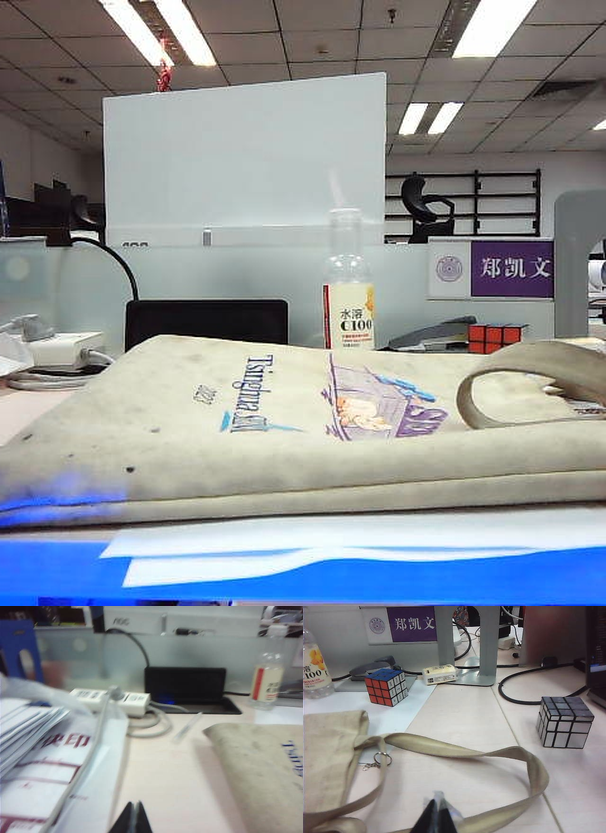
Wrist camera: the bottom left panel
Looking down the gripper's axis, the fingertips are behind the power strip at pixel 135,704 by 376mm.
